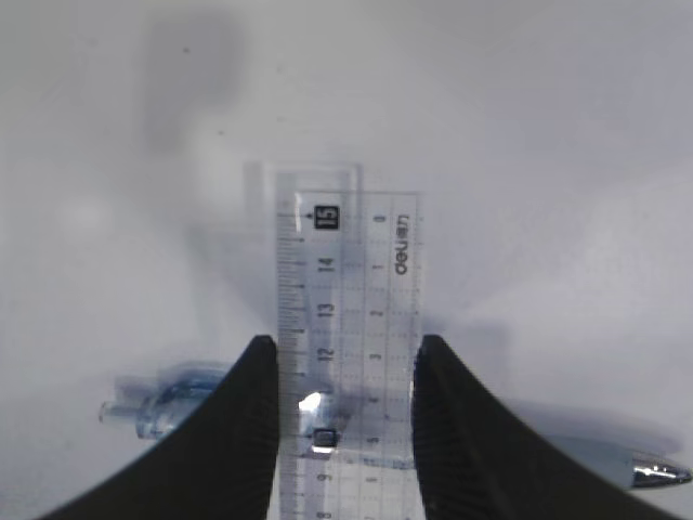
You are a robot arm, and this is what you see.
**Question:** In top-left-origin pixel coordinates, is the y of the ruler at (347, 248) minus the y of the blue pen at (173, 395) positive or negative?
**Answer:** Negative.

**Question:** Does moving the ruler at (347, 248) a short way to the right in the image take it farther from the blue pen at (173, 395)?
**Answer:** Yes.

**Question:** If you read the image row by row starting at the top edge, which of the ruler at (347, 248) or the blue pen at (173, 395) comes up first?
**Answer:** The ruler.

